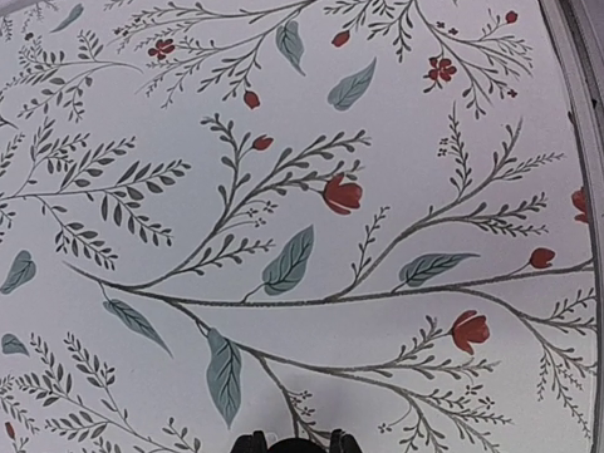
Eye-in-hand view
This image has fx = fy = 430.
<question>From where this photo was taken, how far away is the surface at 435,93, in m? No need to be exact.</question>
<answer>0.18 m.</answer>
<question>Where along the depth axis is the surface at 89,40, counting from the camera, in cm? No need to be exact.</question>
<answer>22 cm.</answer>
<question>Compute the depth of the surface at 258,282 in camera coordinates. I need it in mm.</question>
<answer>171 mm.</answer>
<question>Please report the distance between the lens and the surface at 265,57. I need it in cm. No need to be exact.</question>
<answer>19 cm.</answer>
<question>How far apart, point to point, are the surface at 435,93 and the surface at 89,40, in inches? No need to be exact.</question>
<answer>8 in.</answer>
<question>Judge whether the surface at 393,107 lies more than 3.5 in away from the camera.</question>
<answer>Yes.</answer>
